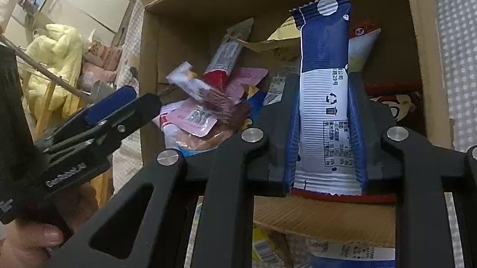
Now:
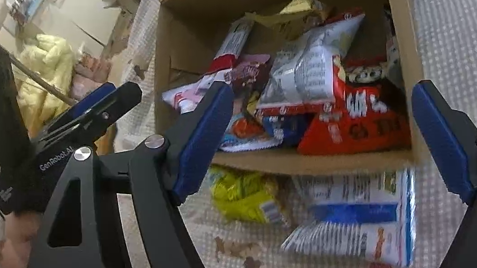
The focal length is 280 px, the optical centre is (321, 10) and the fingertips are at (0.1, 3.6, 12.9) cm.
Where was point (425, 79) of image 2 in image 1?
[449, 112]
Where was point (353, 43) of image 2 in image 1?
[366, 65]
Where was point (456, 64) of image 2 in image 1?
out of view
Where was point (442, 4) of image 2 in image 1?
[474, 17]
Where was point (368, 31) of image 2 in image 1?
[383, 50]
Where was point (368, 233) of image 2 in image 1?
out of view
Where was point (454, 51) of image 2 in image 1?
out of view
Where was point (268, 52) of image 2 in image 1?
[267, 67]
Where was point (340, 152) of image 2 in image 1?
[342, 199]
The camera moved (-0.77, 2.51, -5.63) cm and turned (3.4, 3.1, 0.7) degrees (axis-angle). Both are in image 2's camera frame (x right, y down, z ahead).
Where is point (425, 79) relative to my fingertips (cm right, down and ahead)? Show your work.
Match in image 1: (449, 112)
Lens distortion: too large to triangulate
Depth ≈ 25.5 cm
Right of the camera ≈ 10.2 cm
Down from the camera ≈ 6.7 cm
Offset = (right, down, depth) − fingertips = (10.2, 6.7, 25.5) − (0.1, 3.6, 12.9) = (10.1, 3.1, 12.6) cm
Is that point where the fingertips would close? no
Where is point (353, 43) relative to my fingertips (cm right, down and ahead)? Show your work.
Match in image 1: (366, 65)
Lens distortion: small
Without the rotation = (366, 65) rotated by (-3.4, -3.1, -0.7) degrees = (352, 82)
Shift in y = 82 − 43 = 39 px
Pixels from centre = 82 − 10 = 72 px
Depth = (focal length × move down − pixels from centre × move ahead) / shift = (280 × 2.51 − 72 × (-5.63)) / 39 = (702.8 − (-405.36)) / 39 = 1108.16 / 39 = 28.4 cm
Right of the camera = (x − centre x) × depth / focal length = (353 − 321) × 28.4 / 280 = 3.2 cm
Down from the camera = (y − centre y) × depth / focal length = (43 − 10) × 28.4 / 280 = 3.3 cm
Offset = (right, down, depth) − fingertips = (3.2, 3.3, 28.4) − (0.1, 3.6, 12.9) = (3.1, -0.3, 15.5) cm
Is that point where the fingertips would close? no
